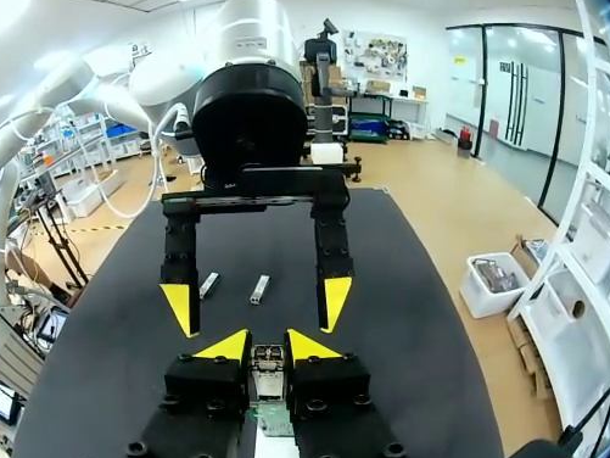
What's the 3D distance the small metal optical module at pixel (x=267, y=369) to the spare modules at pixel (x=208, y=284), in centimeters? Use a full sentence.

The 3D distance between the small metal optical module at pixel (x=267, y=369) and the spare modules at pixel (x=208, y=284) comes to 32.0 cm.

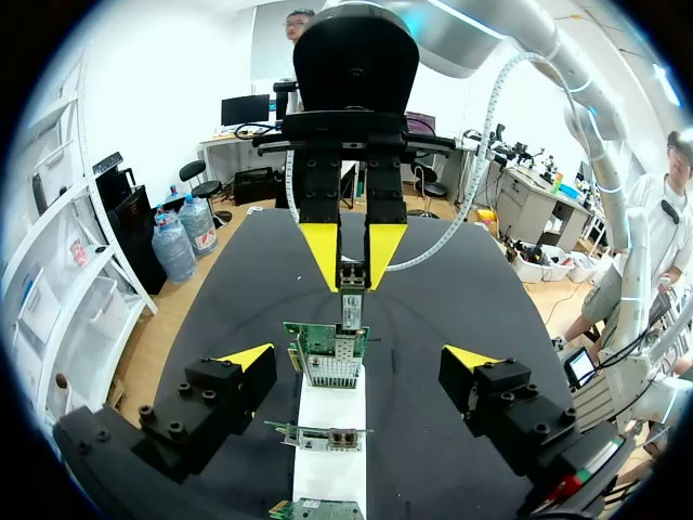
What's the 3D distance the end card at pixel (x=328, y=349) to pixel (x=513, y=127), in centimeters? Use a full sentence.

The 3D distance between the end card at pixel (x=328, y=349) and pixel (x=513, y=127) comes to 335.0 cm.

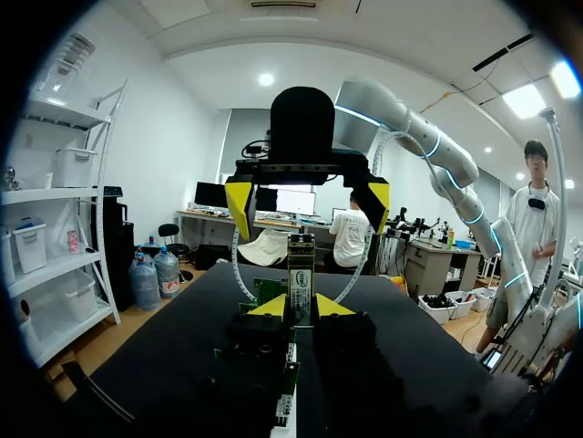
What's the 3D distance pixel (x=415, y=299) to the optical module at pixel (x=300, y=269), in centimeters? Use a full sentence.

The 3D distance between pixel (x=415, y=299) and the optical module at pixel (x=300, y=269) comes to 213.0 cm.

